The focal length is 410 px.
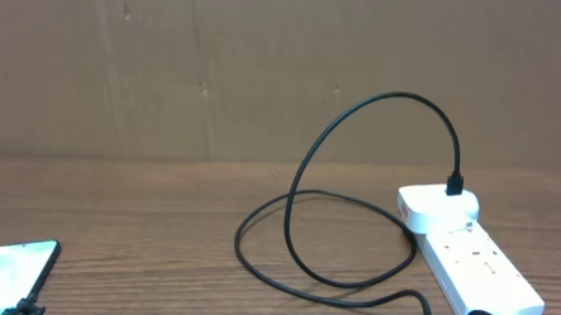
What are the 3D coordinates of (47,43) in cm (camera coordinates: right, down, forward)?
(-35.1, -17.1, 60.8)

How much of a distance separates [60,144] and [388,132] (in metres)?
0.531

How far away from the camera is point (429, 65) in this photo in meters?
0.566

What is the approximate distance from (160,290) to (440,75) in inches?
17.66

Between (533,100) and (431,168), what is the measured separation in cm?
15.9

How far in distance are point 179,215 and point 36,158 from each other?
34.8 cm

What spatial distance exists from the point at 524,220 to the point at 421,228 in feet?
0.507

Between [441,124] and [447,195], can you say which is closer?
[447,195]

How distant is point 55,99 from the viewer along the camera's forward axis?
64.2 centimetres

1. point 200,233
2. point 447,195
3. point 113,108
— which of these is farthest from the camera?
point 113,108

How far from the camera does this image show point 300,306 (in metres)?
0.348

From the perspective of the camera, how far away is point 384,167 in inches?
23.95

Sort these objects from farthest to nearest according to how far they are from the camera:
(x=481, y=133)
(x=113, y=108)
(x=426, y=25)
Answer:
(x=113, y=108) > (x=481, y=133) > (x=426, y=25)

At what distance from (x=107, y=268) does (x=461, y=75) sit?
1.643 ft

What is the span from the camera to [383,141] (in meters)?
0.615

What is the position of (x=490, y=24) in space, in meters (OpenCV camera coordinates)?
(0.265, -0.168, 0.539)

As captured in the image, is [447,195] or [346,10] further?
[346,10]

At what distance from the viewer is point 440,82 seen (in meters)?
0.574

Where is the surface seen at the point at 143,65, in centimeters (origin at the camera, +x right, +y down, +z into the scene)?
(-20.2, -13.6, 60.5)

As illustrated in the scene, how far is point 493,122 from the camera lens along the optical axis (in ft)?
1.926

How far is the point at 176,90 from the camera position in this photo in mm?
615

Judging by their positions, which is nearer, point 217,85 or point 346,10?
point 346,10

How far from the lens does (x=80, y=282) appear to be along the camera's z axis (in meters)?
0.381
